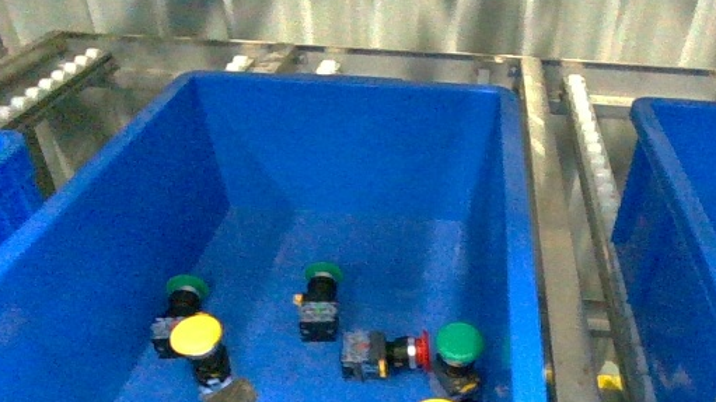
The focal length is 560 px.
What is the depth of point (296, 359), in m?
0.522
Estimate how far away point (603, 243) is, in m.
0.621
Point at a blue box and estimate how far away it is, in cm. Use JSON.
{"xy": [247, 178], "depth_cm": 67.7}
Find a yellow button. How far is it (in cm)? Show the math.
Position in the image: (196, 335)
Endpoints: (178, 353), (214, 318)
Size in the image = √((214 − 178)² + (353 − 318)²) = 50 px
Actual size ≈ 4.0 cm
Distance from the camera = focal length × actual size ÷ size in the image = 560 × 4.0 ÷ 50 = 44.8 cm
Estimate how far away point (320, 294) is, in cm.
55.0
